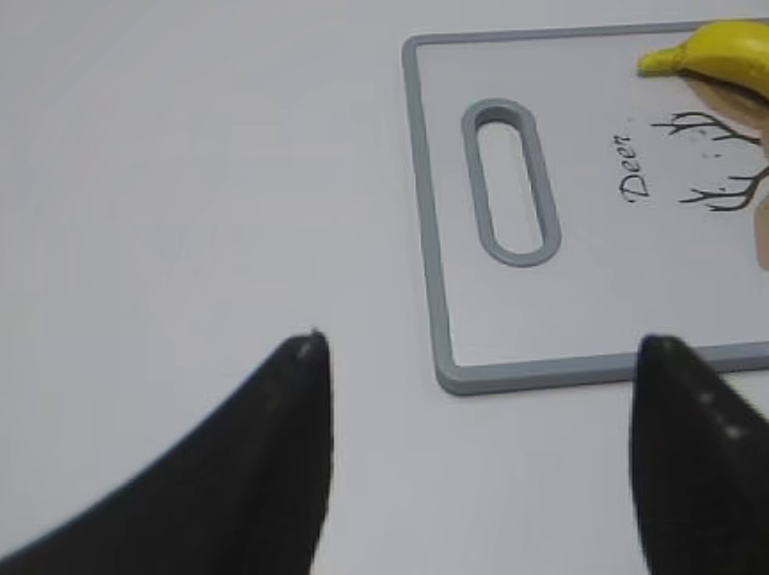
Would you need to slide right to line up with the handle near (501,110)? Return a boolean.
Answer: True
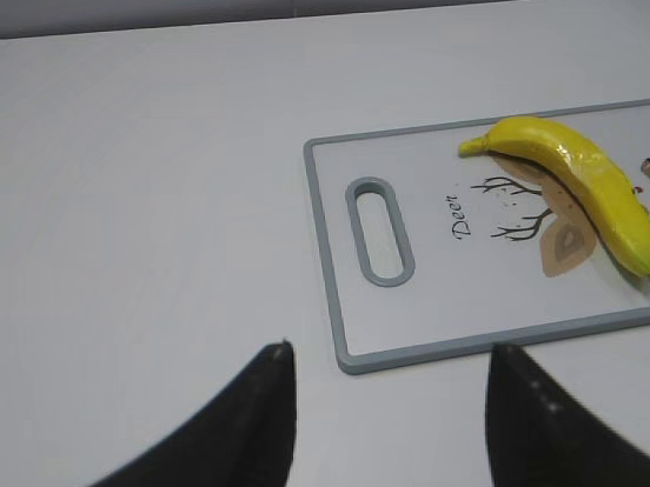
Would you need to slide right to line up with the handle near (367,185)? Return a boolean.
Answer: False
